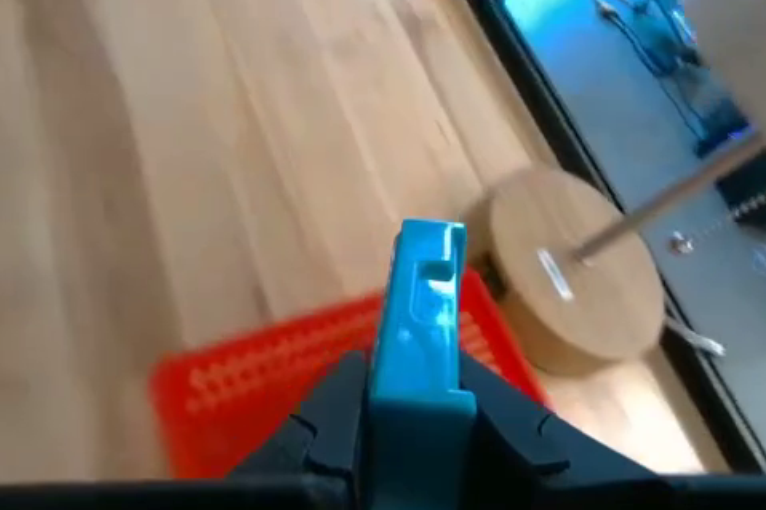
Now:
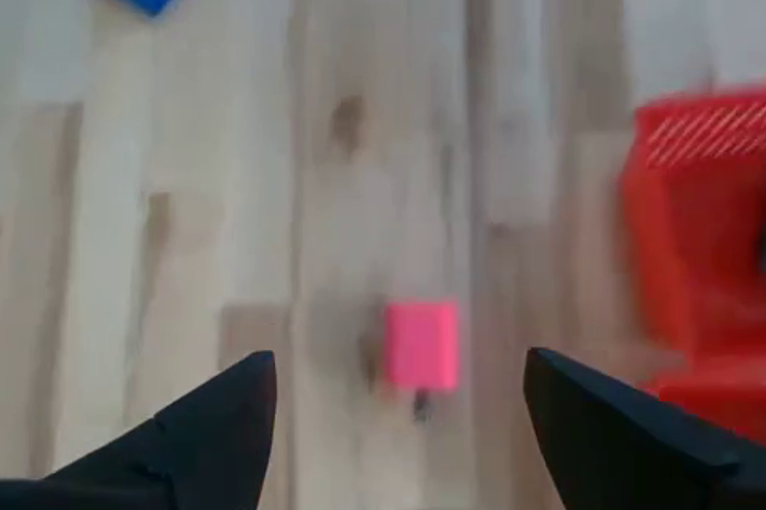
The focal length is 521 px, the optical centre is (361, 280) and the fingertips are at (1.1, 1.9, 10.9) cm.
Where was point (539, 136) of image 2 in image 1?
[63, 394]
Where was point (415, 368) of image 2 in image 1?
out of view
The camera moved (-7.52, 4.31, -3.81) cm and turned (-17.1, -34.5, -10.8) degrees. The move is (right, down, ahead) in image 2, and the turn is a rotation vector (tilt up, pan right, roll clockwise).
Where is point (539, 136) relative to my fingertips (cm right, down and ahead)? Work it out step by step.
In image 1: (63, 394)
Lens distortion: small
With the camera's turn undone = (63, 394) rotated by (17.1, 34.5, 10.8) degrees = (406, 207)
Parallax in x = 406 - 539 = -133 px
Pixels from centre = 406 - 361 = 45 px
Depth = (focal length · move right - pixels from centre · move ahead) / parallax = (521 · (-7.52) - 45 · (-3.81)) / (-133) = (-3917.92 - (-171.45)) / (-133) = -3746.47 / (-133) = 28.2 cm
Right of the camera = (x - centre x) · depth / focal length = (539 - 361) · 28.2 / 521 = 9.6 cm
Down from the camera = (y - centre y) · depth / focal length = (136 - 280) · 28.2 / 521 = -7.8 cm
From the fingertips = (right, down, depth) - fingertips = (9.6, -7.8, 28.2) - (1.1, 1.9, 10.9) = (8.5, -9.7, 17.3) cm
Between the fingers? no
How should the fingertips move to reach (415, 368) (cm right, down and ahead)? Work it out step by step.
In image 1: out of view, so can't triangulate
Depth ≈ 22.7 cm
Right of the camera = (x - centre x) · depth / focal length = (415 - 361) · 22.7 / 521 = 2.4 cm
Down from the camera = (y - centre y) · depth / focal length = (368 - 280) · 22.7 / 521 = 3.8 cm
From the fingertips = (right, down, depth) - fingertips = (2.4, 3.8, 22.7) - (1.1, 1.9, 10.9) = (1.3, 1.9, 11.8) cm
Between the fingers? no
